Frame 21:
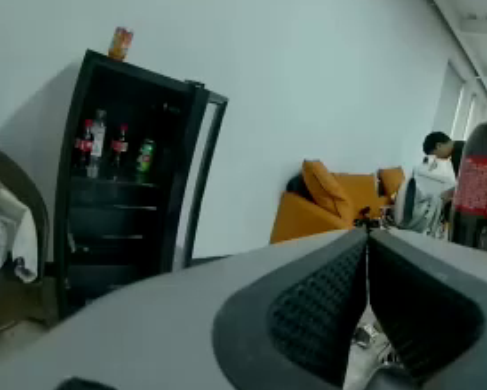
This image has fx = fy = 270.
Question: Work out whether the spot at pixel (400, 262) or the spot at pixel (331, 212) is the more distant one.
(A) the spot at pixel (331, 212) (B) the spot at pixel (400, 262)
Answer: A

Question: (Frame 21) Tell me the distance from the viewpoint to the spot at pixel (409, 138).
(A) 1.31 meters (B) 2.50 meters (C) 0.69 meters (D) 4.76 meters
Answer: B

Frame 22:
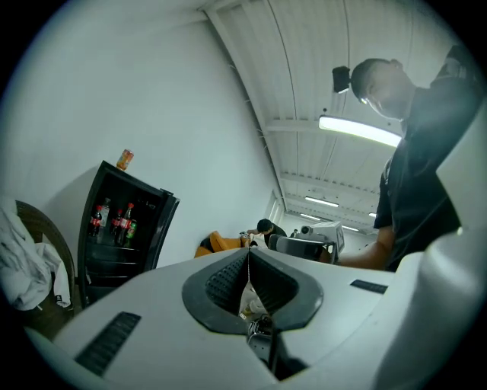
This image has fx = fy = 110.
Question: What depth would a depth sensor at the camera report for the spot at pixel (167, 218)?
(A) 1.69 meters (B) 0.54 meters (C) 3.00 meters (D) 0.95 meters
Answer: B

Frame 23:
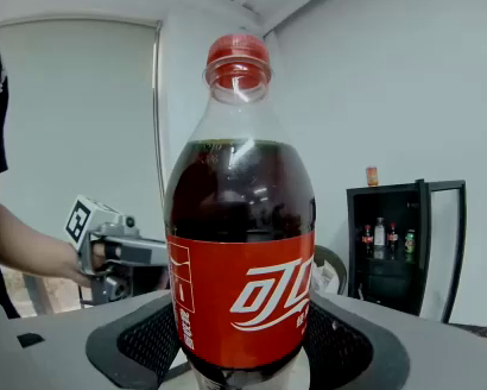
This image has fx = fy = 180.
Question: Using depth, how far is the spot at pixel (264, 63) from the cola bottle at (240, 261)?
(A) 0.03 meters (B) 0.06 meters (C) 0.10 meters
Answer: C

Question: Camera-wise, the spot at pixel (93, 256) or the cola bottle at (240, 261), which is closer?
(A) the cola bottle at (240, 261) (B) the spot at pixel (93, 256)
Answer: A

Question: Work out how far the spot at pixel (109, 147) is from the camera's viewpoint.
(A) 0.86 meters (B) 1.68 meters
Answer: A

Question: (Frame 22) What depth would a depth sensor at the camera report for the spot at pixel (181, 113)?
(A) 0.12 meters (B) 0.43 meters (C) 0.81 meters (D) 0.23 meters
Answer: C

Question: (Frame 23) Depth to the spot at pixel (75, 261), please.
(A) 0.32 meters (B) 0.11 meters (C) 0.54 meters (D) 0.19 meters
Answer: D

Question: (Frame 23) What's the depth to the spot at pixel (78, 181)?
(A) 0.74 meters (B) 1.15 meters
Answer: A

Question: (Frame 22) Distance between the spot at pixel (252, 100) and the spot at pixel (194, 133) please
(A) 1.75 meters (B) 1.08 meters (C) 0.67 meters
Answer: B

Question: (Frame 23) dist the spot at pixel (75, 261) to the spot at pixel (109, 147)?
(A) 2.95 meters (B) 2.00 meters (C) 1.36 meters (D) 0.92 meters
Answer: D

